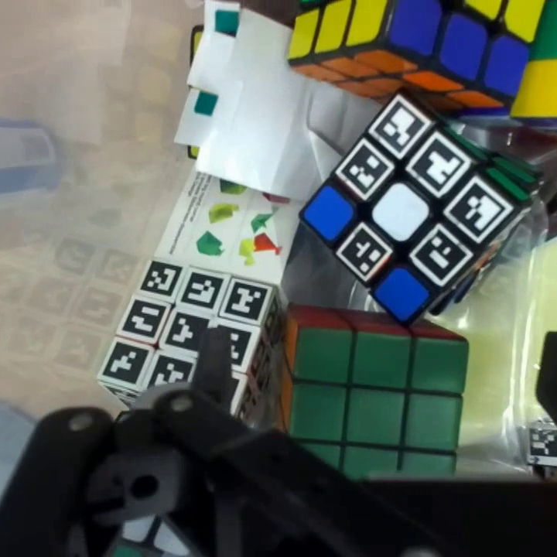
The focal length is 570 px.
Can you tell whether the black-and-white tag cube at (x=478, y=210) is broader than 4 centimetres?
Answer:
Nope
